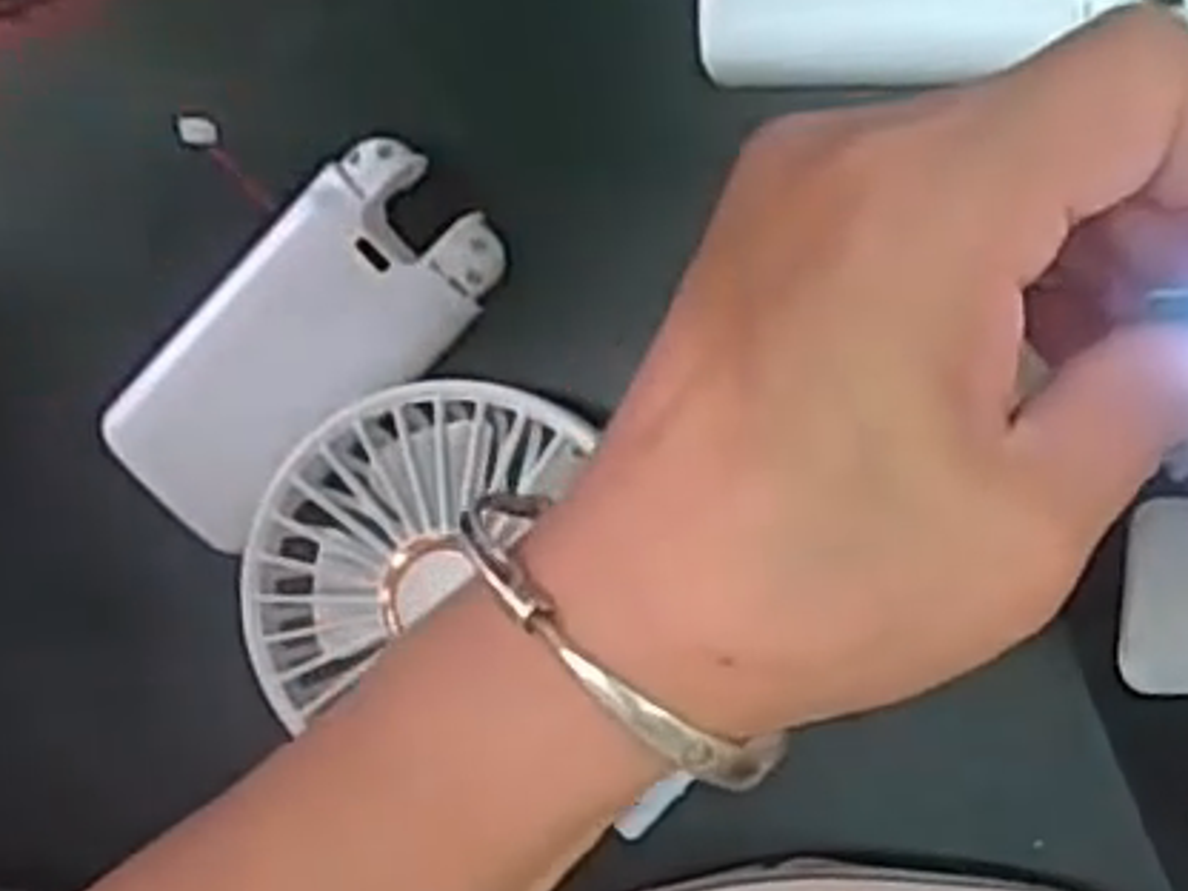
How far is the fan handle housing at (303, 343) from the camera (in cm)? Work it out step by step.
Endpoints: (481, 213), (175, 519)
Actual size ≈ 9.6 cm
Apparent size = √((481 − 175)² + (519 − 213)²) = 433 px
Focal length ≈ 1660 px
Depth = focal length × actual size / apparent size = 1660 × 9.6 / 433 = 36.8 cm
